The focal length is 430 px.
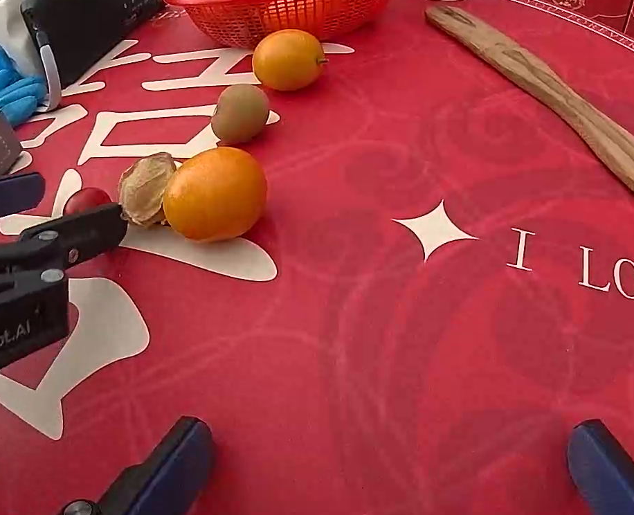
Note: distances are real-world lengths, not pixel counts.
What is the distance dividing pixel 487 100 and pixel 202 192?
147 millimetres

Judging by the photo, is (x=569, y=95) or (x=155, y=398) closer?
(x=155, y=398)

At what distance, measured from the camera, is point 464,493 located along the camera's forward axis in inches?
3.73

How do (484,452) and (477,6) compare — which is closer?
(484,452)

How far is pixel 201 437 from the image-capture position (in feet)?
0.341

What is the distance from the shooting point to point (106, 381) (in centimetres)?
13.0

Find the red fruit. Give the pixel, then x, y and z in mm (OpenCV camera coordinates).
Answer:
(88, 200), at (-97, -26, 162)

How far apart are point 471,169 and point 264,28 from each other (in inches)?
5.89

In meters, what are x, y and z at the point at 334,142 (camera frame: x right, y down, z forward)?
(0.007, -0.050, 0.184)

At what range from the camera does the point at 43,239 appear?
117mm

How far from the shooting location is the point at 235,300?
14.2 cm

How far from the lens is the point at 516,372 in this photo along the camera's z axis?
0.112m

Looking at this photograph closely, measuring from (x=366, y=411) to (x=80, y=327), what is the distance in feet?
0.366

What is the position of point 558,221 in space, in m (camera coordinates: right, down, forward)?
(0.090, -0.015, 0.143)

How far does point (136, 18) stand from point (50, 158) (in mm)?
191

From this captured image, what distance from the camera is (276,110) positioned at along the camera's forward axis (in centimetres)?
20.6

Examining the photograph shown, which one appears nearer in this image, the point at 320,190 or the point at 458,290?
the point at 458,290

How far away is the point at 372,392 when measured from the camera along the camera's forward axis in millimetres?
116
